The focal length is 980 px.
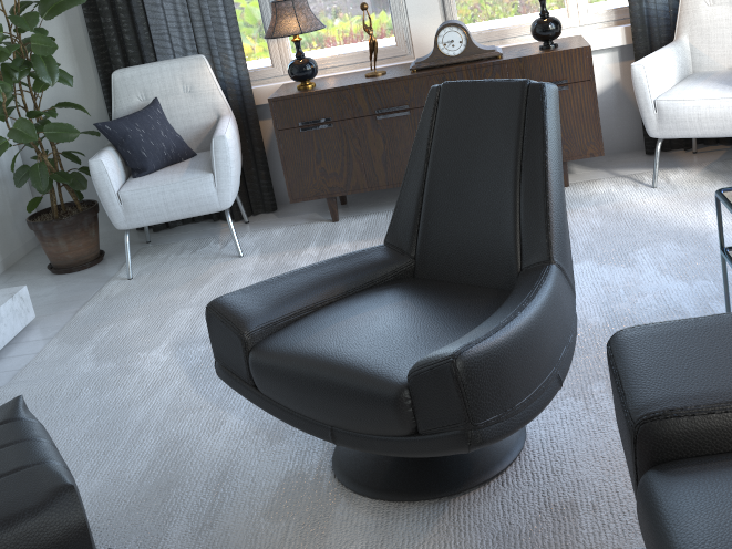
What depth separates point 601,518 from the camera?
2043 mm

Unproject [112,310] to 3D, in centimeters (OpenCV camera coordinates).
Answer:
(-97, 13, 386)

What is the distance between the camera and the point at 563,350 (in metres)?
2.14

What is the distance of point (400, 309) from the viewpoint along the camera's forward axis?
233 cm

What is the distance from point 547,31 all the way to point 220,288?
68.0 inches

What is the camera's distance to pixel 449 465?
2272 millimetres

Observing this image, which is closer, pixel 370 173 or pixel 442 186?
pixel 442 186

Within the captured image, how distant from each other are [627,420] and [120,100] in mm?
3378

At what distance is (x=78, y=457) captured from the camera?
276cm

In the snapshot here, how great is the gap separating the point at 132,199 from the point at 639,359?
279cm

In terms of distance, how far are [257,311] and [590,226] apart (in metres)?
1.78

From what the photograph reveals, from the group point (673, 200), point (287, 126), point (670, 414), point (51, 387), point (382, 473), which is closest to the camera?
point (670, 414)

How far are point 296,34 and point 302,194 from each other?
704mm

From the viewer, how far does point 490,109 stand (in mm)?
2411

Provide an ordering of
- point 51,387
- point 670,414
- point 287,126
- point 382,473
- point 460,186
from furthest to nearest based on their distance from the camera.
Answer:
1. point 287,126
2. point 51,387
3. point 460,186
4. point 382,473
5. point 670,414

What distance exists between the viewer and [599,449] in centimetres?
227

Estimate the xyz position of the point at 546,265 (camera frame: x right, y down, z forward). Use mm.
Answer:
(417, -22, 2257)

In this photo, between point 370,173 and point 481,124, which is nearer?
point 481,124

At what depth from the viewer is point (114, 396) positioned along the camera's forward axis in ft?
10.1

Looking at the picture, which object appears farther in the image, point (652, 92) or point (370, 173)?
point (370, 173)

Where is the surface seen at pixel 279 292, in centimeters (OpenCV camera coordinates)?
(-21, 4, 245)

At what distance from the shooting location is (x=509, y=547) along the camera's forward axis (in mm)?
2018

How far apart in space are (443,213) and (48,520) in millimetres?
1186
